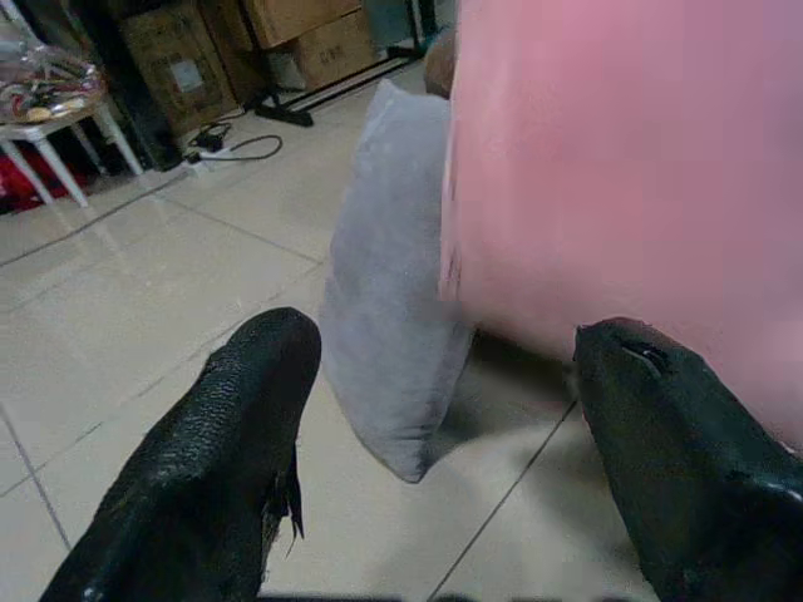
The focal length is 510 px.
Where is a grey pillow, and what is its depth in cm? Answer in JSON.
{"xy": [388, 282], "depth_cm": 51.4}
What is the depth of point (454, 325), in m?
0.517
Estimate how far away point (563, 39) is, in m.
0.258
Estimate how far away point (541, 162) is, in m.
0.279
